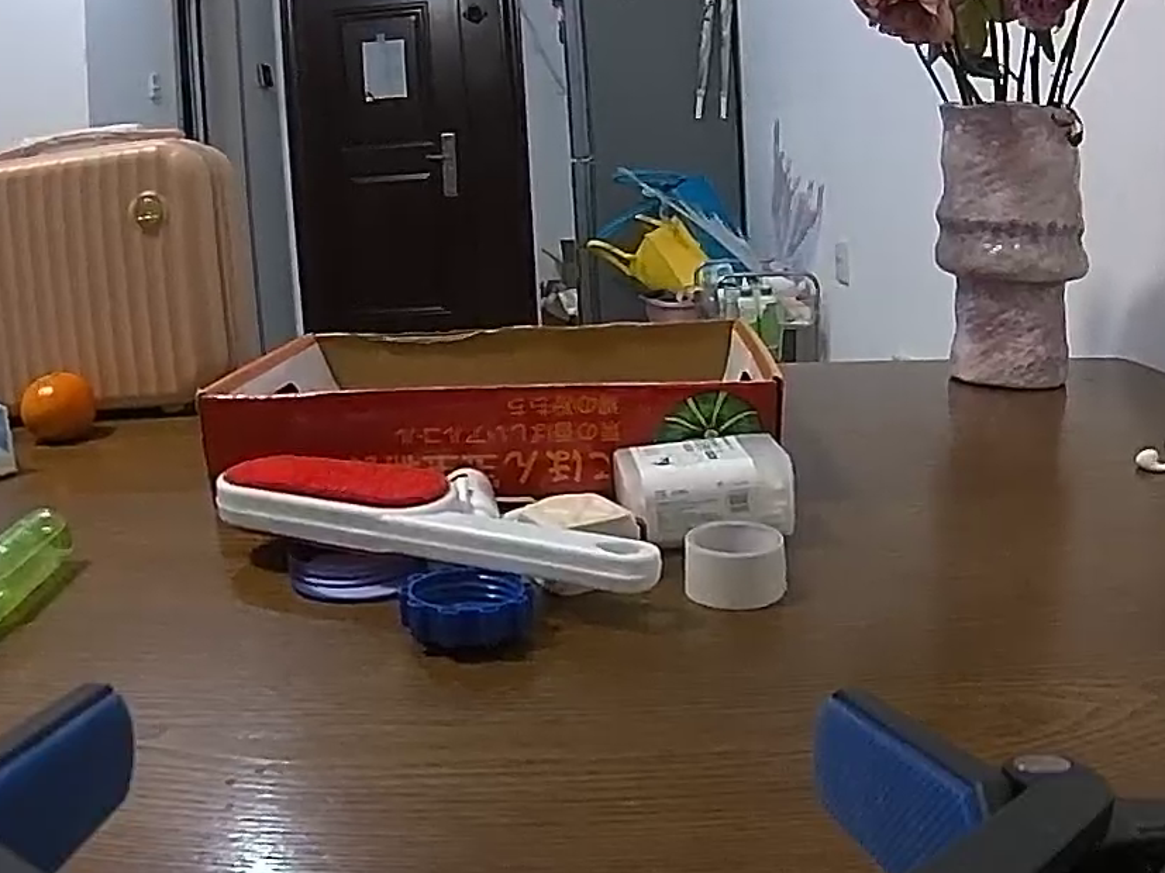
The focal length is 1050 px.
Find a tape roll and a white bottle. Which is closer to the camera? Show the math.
Tape roll: at (737, 563), depth ≈ 42.5 cm
White bottle: at (705, 490), depth ≈ 48.6 cm
Comparison: 42.5 < 48.6
Closer to the camera: tape roll
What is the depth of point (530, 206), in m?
4.97
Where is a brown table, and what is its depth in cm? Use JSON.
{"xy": [969, 673], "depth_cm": 35.5}
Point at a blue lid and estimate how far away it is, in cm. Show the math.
Pixel: (469, 606)
Edges: (400, 608), (536, 608)
Size in the image = 536 - 400 = 136 px
Real size ≈ 5.3 cm
Depth = focal length × real size / size in the image = 1050 × 5.3 / 136 = 40.9 cm
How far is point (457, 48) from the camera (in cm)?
479.8
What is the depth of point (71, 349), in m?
0.85
